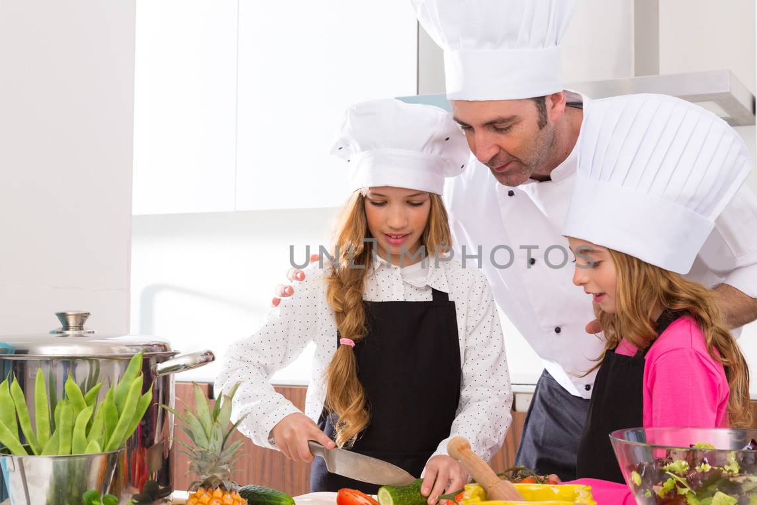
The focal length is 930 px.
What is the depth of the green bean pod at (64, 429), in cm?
92.1
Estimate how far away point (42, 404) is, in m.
0.916
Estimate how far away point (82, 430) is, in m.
0.927
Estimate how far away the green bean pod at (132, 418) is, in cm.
96.6
